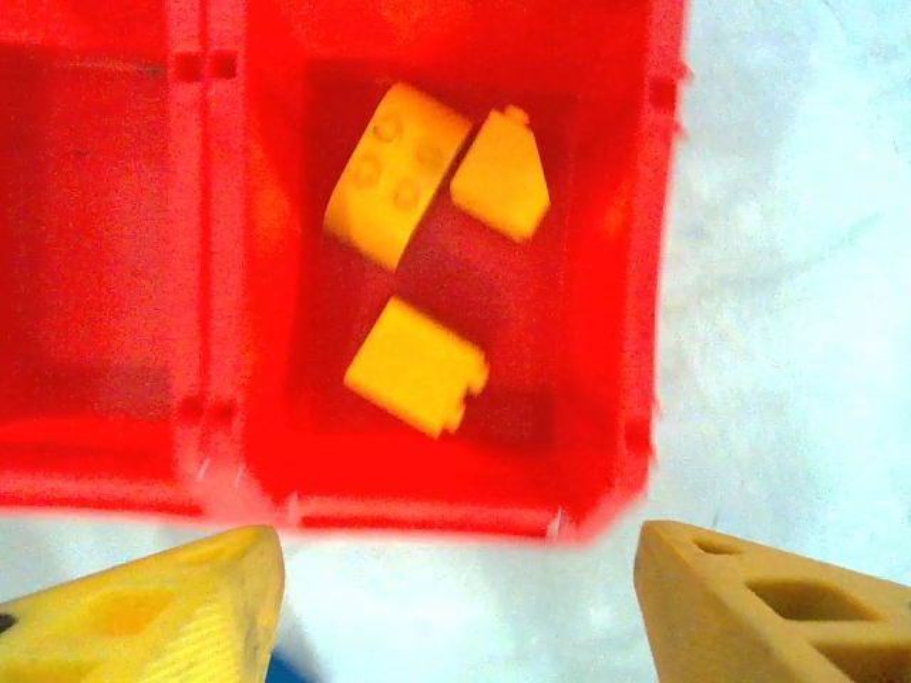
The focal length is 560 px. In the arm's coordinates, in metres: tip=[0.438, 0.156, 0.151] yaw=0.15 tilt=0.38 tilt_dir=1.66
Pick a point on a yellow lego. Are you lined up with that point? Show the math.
Yellow lego: pixel (413, 366)
Where the gripper would land: (449, 421)
Error right in the picture: about -0.012 m
Error up in the picture: about 0.020 m
Picture right, in the arm's axes = (cos(yaw), sin(yaw)) = (cos(0.15), sin(0.15)) = (0.989, 0.149)
Picture up, in the arm's axes = (-sin(yaw), cos(yaw)) = (-0.149, 0.989)
Move = error right * picture right + error up * picture up = -0.012 * (0.989, 0.149) + 0.020 * (-0.149, 0.989) = (-0.015, 0.018) m
New position = tip + move = (0.438, 0.156) + (-0.015, 0.018) = (0.423, 0.174) m
Length of the move = sqrt((-0.015)^2 + 0.018^2) = 0.023 m
Lined up (within 0.02 m)? 0.023 >= 0.02, so no
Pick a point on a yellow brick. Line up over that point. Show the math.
Yellow brick: pixel (498, 185)
Where the gripper would land: (449, 421)
Error right in the picture: about 0.018 m
Error up in the picture: about 0.080 m
Picture right, in the arm's axes = (cos(yaw), sin(yaw)) = (cos(0.15), sin(0.15)) = (0.989, 0.149)
Picture up, in the arm's axes = (-sin(yaw), cos(yaw)) = (-0.149, 0.989)
Move = error right * picture right + error up * picture up = 0.018 * (0.989, 0.149) + 0.080 * (-0.149, 0.989) = (0.006, 0.082) m
New position = tip + move = (0.438, 0.156) + (0.006, 0.082) = (0.444, 0.238) m
Length of the move = sqrt(0.006^2 + 0.082^2) = 0.082 m
Lined up already (within 0.02 m)? 0.082 >= 0.02, so no
